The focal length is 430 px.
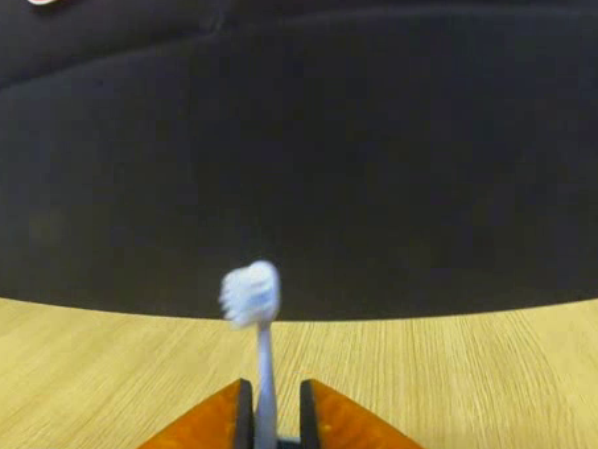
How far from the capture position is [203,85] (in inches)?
12.28

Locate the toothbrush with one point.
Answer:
[254, 293]

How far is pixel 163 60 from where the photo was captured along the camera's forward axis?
307 mm

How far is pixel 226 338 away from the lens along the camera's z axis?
37.8 centimetres

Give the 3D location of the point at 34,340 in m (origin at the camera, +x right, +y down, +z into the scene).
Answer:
(-0.291, 0.152, 0.391)

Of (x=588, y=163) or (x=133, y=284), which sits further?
(x=133, y=284)

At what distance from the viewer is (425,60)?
0.277 m

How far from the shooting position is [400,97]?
0.959 feet

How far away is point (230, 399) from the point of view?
129mm

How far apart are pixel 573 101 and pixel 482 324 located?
222 mm

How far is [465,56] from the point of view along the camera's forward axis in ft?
0.885

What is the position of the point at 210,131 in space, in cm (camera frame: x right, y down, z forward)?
(-7.1, -8.5, 32.9)

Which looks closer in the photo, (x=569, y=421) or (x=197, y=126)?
(x=569, y=421)

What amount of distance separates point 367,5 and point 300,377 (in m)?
0.320

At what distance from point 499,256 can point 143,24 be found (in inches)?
14.64

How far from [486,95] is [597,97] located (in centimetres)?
10.1

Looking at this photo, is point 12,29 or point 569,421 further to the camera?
point 12,29

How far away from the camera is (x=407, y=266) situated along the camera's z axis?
353 mm
